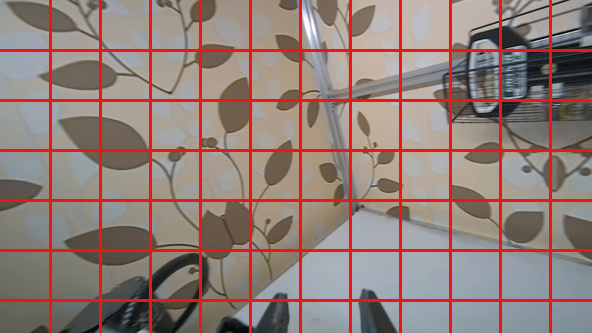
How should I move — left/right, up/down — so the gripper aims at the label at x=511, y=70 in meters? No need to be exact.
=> right: 0.29 m and up: 0.04 m
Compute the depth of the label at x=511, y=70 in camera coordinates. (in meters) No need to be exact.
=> ~0.37 m
